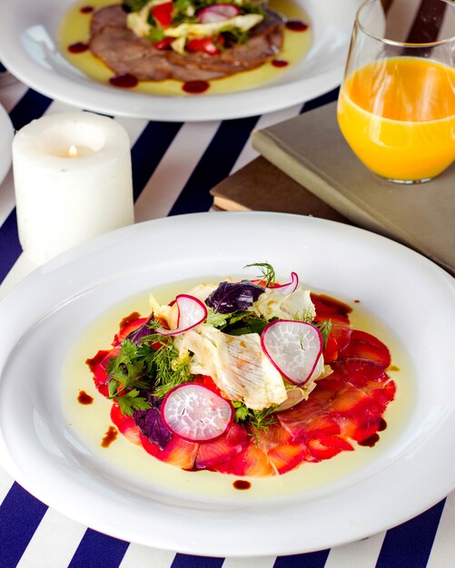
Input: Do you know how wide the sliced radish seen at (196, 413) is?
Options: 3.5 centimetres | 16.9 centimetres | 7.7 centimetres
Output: 3.5 centimetres
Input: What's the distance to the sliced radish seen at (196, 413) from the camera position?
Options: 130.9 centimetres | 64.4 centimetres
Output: 64.4 centimetres
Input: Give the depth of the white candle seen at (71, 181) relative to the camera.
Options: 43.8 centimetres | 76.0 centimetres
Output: 76.0 centimetres
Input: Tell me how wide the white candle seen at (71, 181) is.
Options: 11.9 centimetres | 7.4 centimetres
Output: 7.4 centimetres
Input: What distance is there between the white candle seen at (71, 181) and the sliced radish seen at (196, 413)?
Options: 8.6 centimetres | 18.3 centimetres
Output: 18.3 centimetres
